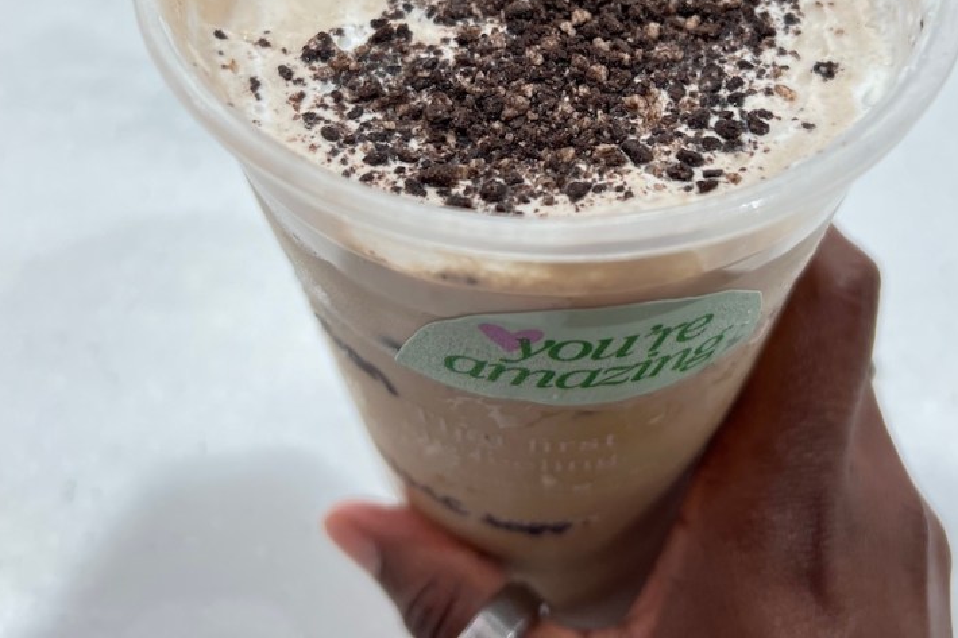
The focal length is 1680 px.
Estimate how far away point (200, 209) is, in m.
0.338
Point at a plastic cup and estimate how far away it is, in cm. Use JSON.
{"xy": [561, 306], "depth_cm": 20.4}
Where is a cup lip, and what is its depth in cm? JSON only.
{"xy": [572, 227], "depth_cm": 19.2}
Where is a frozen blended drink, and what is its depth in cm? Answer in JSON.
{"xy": [548, 78], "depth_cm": 22.7}
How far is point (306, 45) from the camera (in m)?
0.236
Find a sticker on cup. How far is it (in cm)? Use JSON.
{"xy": [584, 347], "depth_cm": 20.9}
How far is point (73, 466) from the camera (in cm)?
30.0
